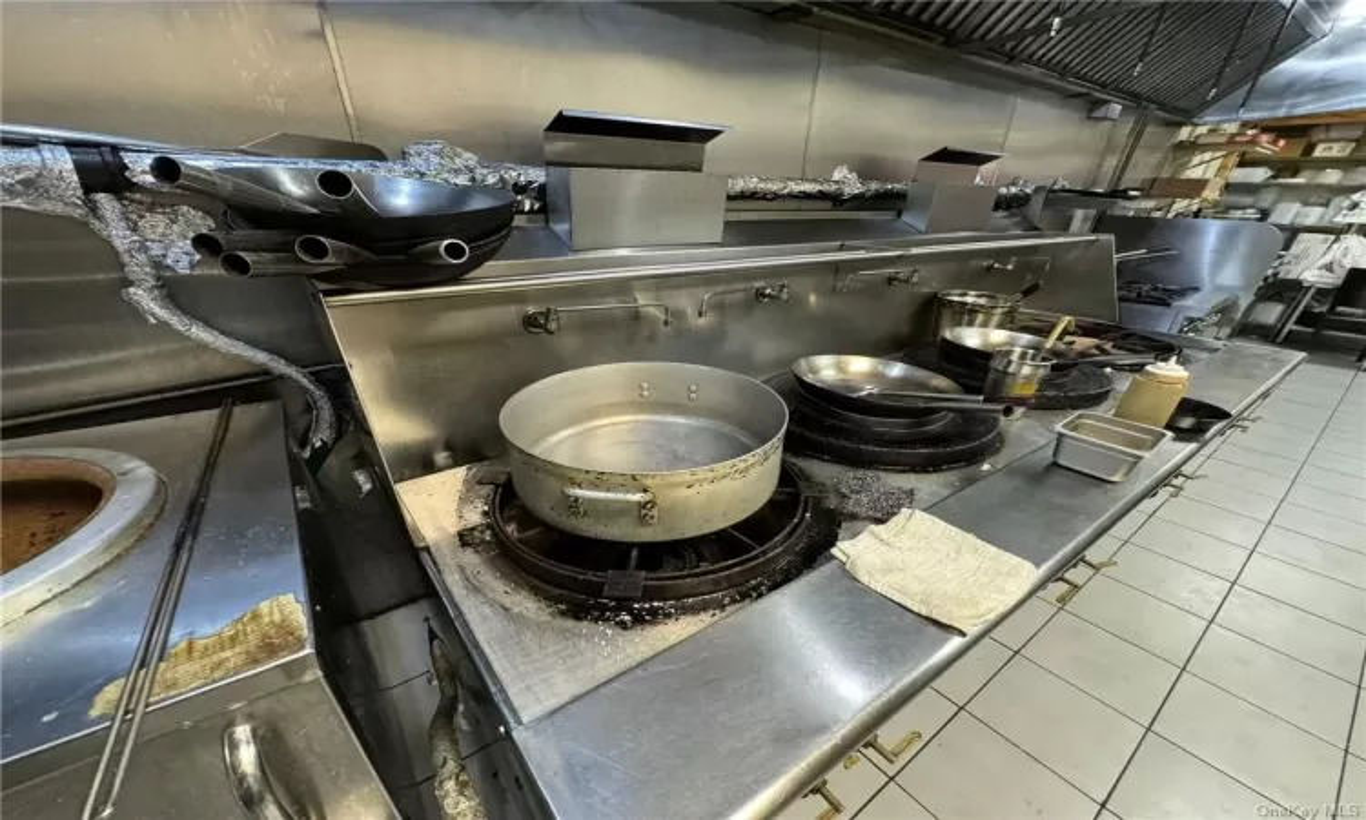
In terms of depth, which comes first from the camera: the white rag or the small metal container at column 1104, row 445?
white rag
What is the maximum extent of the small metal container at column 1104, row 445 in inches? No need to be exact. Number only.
7
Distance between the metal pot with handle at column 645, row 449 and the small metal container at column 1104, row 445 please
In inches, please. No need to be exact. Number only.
27
